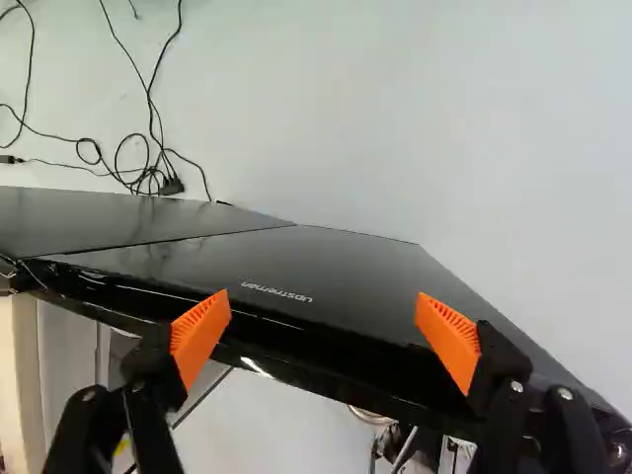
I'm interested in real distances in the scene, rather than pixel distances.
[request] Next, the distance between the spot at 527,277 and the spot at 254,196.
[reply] 1073 mm
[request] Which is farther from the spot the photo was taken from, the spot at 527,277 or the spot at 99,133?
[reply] the spot at 99,133
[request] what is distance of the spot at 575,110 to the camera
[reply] 723 mm
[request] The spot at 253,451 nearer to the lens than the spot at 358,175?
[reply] no
